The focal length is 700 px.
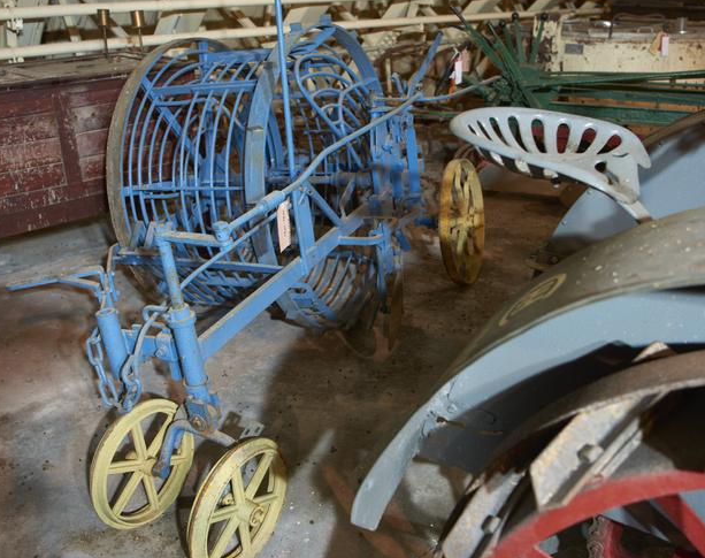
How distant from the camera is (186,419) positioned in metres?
2.49

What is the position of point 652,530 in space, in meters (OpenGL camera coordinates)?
(0.77, -0.64, -1.82)

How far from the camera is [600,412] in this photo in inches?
46.8

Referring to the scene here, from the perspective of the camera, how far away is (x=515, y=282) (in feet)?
15.3

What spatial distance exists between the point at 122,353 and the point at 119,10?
3.57 metres

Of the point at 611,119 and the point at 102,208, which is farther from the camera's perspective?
the point at 611,119

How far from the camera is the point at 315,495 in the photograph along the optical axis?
9.27ft

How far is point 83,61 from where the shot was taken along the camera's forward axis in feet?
15.7

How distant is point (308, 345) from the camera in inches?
157

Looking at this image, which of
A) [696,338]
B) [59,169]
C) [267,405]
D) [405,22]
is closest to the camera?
[696,338]

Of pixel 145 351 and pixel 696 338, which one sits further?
pixel 145 351

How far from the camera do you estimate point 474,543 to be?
134 cm

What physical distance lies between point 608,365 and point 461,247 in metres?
2.98

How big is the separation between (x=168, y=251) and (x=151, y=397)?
1500 mm

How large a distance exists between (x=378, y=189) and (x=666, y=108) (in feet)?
11.2

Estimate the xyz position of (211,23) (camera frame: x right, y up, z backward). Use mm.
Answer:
(-1314, 2369, -6510)

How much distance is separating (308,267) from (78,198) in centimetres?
186

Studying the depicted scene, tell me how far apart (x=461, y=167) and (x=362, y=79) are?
85cm

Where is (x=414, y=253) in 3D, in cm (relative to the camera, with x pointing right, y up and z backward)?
(46, 19, -522)

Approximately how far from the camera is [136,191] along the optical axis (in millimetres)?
3717

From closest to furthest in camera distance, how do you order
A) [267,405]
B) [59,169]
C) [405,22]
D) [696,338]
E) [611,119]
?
[696,338], [267,405], [59,169], [611,119], [405,22]

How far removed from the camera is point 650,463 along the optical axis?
114 cm

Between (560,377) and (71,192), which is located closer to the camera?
(560,377)
